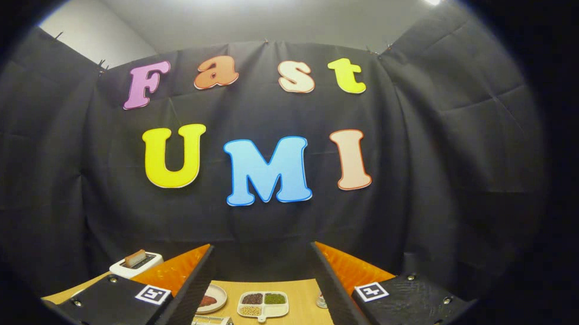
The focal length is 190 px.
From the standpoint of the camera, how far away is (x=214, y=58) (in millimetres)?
801

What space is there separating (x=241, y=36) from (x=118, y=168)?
1903mm

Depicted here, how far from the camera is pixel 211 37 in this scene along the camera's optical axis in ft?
5.15

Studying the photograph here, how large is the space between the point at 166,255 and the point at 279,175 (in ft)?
2.16

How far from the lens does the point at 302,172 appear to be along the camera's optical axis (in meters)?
0.79

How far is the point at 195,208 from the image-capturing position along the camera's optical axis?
69.7 cm

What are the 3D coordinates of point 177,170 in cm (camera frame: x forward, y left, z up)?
(70.4, 45.6, -3.5)

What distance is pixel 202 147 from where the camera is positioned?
0.73m

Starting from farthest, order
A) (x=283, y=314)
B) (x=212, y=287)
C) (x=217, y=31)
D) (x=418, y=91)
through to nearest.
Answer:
(x=217, y=31) → (x=418, y=91) → (x=212, y=287) → (x=283, y=314)

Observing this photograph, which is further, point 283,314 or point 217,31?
point 217,31

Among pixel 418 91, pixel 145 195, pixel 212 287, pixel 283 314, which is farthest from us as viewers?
pixel 418 91

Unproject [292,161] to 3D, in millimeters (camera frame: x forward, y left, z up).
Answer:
(788, -11, 4)

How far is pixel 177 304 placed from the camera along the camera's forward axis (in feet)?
0.17

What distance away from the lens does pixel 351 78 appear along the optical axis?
907mm

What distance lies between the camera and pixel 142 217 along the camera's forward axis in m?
0.64

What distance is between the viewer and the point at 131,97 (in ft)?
2.27

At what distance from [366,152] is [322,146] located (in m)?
0.22

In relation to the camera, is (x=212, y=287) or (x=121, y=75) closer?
(x=212, y=287)

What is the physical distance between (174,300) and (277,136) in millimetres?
764

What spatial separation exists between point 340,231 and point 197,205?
2.041 ft

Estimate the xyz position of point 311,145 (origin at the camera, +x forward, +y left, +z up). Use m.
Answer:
(0.813, -0.092, 0.084)

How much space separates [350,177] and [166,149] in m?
0.81
